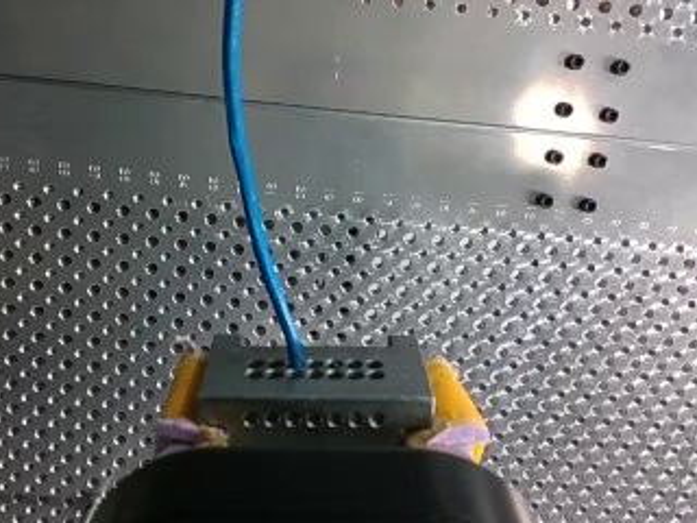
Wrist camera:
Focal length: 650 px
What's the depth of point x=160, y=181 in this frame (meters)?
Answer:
0.440
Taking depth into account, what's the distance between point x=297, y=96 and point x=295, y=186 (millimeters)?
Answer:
59
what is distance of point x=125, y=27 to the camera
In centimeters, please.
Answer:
41.2
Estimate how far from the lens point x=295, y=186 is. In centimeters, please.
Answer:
44.7
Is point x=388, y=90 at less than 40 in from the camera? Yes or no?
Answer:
Yes
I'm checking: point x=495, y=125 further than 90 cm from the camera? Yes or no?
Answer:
No
